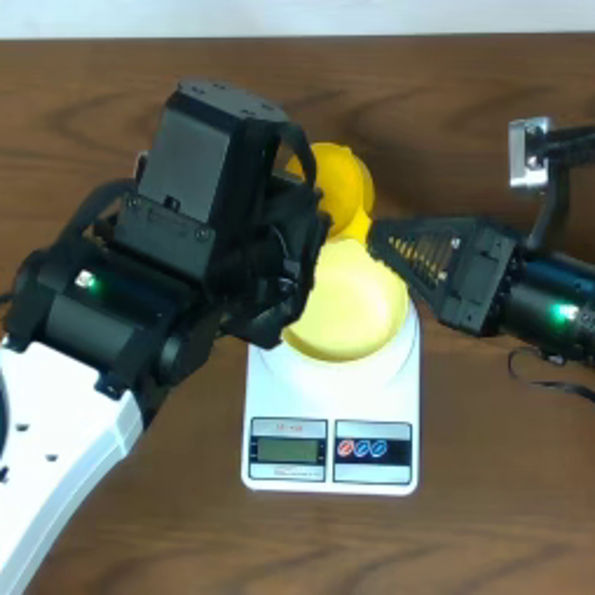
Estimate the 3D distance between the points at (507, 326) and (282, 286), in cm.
13.9
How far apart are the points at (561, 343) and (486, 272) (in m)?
0.071
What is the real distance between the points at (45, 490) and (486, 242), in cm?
32.8
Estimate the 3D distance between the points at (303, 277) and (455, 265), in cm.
9.9
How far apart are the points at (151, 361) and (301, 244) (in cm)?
17.8
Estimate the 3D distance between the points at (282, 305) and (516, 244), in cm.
13.9
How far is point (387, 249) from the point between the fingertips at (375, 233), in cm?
1.6
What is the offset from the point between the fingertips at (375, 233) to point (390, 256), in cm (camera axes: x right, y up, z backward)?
0.8, -1.7, 1.0
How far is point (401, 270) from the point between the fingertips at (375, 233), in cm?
3.4
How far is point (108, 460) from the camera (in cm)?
48.5
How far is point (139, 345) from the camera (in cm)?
46.2
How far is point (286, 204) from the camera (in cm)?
61.1
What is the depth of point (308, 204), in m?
0.605
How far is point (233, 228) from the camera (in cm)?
52.6
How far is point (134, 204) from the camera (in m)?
0.508
